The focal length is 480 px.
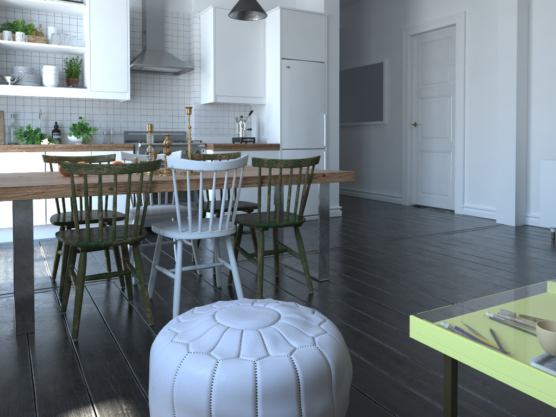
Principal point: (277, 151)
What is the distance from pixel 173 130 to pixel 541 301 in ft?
17.8

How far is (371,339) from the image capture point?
221 centimetres

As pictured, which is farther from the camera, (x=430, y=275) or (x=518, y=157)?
(x=518, y=157)

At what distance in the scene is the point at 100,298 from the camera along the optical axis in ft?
9.14

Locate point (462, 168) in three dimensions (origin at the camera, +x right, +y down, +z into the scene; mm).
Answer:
(2256, 209, 5834)

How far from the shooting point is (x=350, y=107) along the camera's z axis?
7724 millimetres

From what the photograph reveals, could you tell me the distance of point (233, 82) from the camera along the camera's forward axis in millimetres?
5297

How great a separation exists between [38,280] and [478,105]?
4.89 meters

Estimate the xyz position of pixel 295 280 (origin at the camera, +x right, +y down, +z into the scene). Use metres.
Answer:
(0.11, 0.85, 3.12)

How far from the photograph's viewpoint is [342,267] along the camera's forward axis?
11.3ft

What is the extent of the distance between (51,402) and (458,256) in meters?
3.04

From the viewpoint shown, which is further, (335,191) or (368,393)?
(335,191)

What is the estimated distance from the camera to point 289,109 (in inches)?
208

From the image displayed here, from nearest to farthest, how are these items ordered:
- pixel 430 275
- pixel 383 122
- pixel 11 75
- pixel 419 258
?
pixel 430 275
pixel 419 258
pixel 11 75
pixel 383 122

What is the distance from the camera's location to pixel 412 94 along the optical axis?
6.64 meters

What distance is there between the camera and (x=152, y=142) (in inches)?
115

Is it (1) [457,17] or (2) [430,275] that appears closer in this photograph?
(2) [430,275]

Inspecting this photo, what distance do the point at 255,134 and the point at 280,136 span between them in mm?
594

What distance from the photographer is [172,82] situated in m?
5.49

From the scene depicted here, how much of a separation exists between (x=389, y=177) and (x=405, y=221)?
67.2 inches

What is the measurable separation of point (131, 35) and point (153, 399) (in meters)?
4.57

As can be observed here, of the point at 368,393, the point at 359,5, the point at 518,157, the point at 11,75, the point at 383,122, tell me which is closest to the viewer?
the point at 368,393

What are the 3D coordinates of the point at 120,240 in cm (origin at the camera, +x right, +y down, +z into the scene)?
(-75, 43, 228)
